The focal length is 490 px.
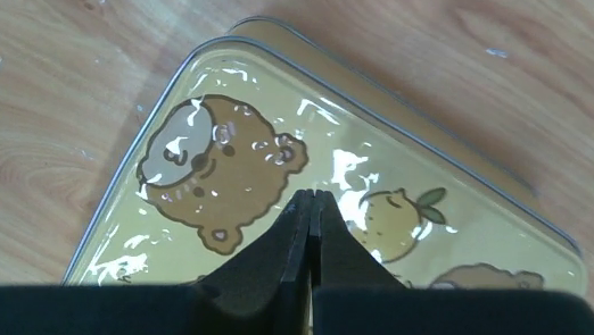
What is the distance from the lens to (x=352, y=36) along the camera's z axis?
21.5 cm

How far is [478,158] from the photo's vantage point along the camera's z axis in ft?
0.76

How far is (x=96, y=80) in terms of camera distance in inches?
9.29

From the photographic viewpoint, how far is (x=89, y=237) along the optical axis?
0.673 feet

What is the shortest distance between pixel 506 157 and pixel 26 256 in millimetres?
264

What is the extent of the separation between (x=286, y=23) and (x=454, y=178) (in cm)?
10.0

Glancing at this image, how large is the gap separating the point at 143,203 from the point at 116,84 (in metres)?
0.07

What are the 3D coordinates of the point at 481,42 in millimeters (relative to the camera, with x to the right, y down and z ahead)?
(83, -56, 211)

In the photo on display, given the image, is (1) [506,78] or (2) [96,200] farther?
(2) [96,200]

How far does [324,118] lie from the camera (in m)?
0.17

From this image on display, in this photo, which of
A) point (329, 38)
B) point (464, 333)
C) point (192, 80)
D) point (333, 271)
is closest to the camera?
point (464, 333)

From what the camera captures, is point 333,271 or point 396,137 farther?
point 396,137

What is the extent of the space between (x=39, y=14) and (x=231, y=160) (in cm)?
12.1

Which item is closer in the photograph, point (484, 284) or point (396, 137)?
point (396, 137)

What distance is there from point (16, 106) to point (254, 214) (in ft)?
0.46

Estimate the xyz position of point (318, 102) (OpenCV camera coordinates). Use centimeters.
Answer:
(0.8, -2.3, 16.9)

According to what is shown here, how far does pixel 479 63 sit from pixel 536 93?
3.2 centimetres

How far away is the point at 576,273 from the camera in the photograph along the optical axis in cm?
19.0

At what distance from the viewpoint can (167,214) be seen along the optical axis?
0.20 meters

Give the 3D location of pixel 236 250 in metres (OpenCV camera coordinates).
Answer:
(-0.024, 0.033, 0.201)

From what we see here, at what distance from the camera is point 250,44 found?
165 mm

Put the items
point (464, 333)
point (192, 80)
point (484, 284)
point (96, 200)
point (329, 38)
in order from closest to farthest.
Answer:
point (464, 333)
point (192, 80)
point (484, 284)
point (329, 38)
point (96, 200)

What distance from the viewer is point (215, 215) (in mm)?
194
